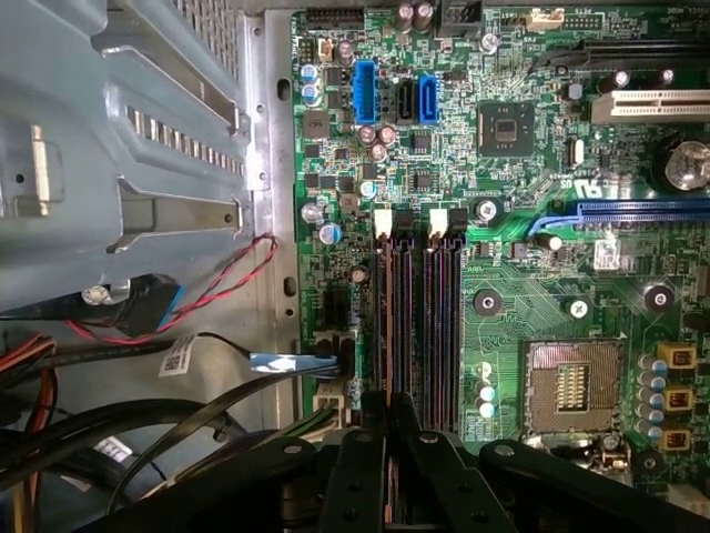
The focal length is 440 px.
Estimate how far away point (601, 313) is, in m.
0.188
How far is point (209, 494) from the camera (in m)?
0.085
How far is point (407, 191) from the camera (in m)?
0.180
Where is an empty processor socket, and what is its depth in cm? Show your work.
Position in the image: (571, 383)
Opposite edges: (525, 386), (618, 386)
Size in pixels = 618 − 525 = 93 px
Physical size ≈ 4.1 cm
Distance from the camera = focal length × physical size ÷ size in pixels = 440 × 4.1 ÷ 93 = 19.4 cm
